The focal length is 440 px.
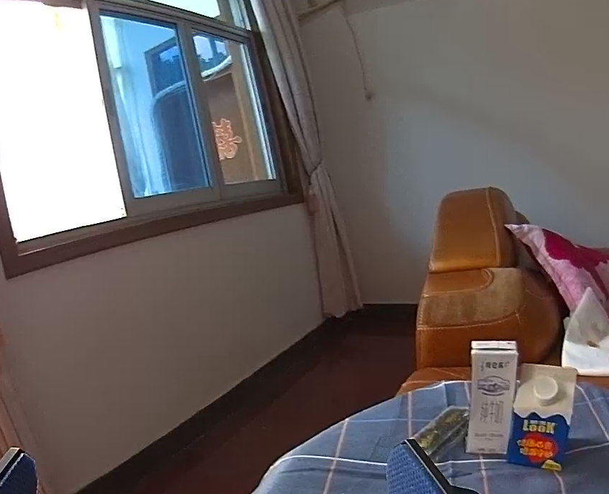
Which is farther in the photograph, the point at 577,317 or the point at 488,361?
the point at 577,317

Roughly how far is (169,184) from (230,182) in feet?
1.47

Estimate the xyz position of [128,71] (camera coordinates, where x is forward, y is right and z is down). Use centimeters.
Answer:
(170.4, -70.9, -79.2)

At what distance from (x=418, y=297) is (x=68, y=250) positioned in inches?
86.10

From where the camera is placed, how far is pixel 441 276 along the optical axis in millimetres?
1420

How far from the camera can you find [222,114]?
229.6 centimetres

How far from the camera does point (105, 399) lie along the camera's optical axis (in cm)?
133.1

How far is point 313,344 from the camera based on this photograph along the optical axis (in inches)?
102.05

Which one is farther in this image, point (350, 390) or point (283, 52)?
point (283, 52)

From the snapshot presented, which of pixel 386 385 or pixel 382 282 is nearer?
pixel 386 385

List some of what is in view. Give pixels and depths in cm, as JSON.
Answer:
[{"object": "dark wrapper", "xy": [443, 430], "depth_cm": 50.6}, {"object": "tall white carton", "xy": [493, 405], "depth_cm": 46.1}, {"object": "blue carton", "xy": [539, 427], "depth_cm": 41.9}]

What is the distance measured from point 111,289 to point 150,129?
76.9 cm

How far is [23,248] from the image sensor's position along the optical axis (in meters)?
1.15

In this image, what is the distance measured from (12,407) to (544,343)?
5.061ft

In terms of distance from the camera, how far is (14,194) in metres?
1.18

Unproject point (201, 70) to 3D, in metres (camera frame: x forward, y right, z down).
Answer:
(2.118, -0.482, -0.928)

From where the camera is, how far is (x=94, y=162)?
4.882 ft

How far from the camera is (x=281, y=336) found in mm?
2356
